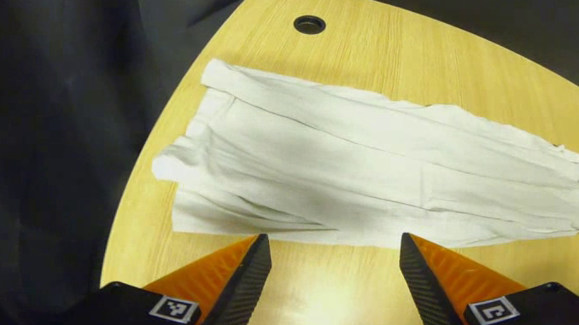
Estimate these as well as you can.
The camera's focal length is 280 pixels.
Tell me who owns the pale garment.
The photo doesn't show who owns the garment.
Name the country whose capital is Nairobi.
Kenya
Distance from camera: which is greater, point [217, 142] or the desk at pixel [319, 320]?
Of point [217, 142] and the desk at pixel [319, 320], the camera is farther from point [217, 142].
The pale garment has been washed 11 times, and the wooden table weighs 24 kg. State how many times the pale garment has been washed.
The pale garment has been washed 11 times.
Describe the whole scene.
A pale, off-white garment that looks like a pair of trousers lies stretched out and creased on a light wooden tabletop. Dark material surrounds the table, and two orange and black gripper fingers reach in from the bottom edge.
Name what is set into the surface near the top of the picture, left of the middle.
A round hole with a black rim
